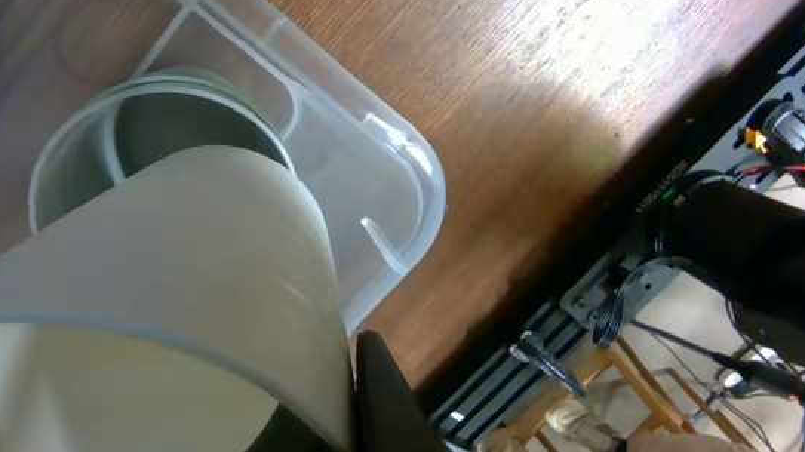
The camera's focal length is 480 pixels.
[request] How far across, left or right, is the grey-green bowl @ column 144, row 128 from the jaws?
[reply] 10.3 cm left
[request] Does the TCP fall short of the grey-green bowl @ column 144, row 128 after 30 cm along its heading?
[reply] No
